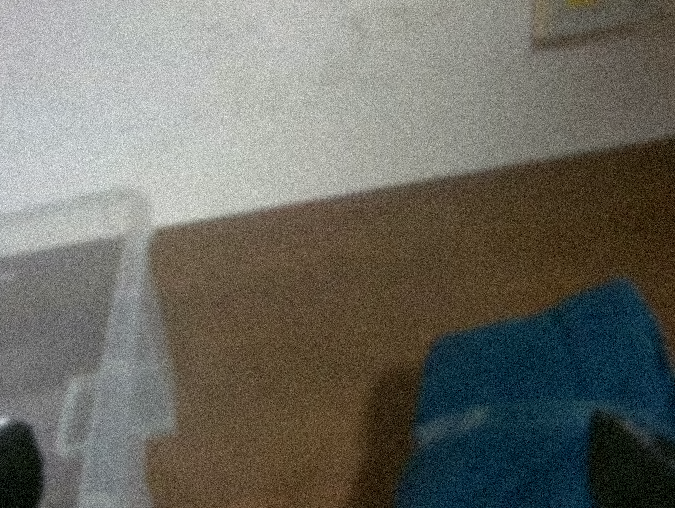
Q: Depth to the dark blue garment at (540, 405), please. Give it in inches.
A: Somewhere near 8.8 inches.
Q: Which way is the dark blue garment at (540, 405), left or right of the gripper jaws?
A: Pretty sure it's right.
